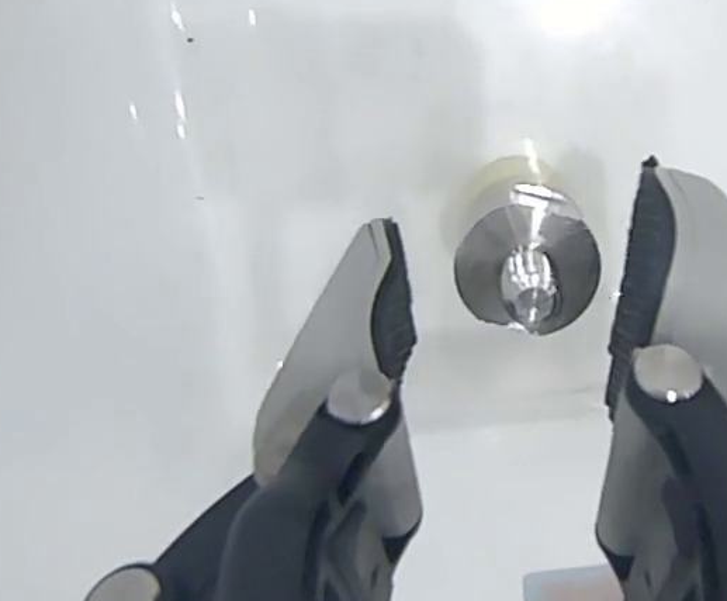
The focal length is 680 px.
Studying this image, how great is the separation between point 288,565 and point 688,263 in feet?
0.215

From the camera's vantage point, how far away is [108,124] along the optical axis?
0.530 feet

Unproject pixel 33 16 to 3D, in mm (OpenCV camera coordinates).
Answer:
(-70, -60, 155)

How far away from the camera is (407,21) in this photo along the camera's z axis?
143 millimetres

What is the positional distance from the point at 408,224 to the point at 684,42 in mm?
75

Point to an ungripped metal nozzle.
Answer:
[522,269]

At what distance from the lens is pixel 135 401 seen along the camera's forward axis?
0.186m

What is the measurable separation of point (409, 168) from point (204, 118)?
0.151 ft

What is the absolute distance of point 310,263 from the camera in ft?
0.546

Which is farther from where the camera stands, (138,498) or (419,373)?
(138,498)

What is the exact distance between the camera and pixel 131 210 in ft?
0.551

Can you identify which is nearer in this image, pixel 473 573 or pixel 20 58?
pixel 20 58

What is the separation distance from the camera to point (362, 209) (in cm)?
16.0

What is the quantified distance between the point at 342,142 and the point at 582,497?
0.361 feet

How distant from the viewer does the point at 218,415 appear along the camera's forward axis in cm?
18.4

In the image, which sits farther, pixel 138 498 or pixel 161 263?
pixel 138 498

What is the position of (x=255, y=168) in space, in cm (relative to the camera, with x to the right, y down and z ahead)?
(-2.5, -3.0, 16.1)

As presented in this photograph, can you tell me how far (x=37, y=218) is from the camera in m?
0.172
